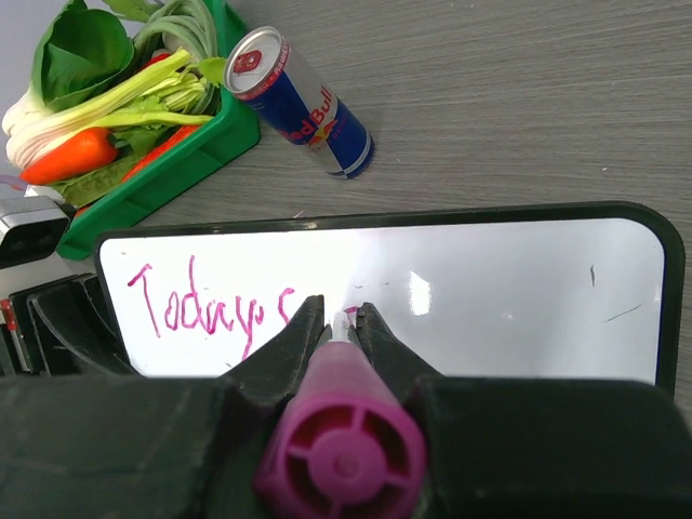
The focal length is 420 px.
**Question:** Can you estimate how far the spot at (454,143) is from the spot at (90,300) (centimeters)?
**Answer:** 29.2 centimeters.

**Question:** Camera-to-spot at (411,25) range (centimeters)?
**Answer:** 39.4 centimeters.

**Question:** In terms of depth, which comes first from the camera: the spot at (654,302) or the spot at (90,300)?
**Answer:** The spot at (654,302).

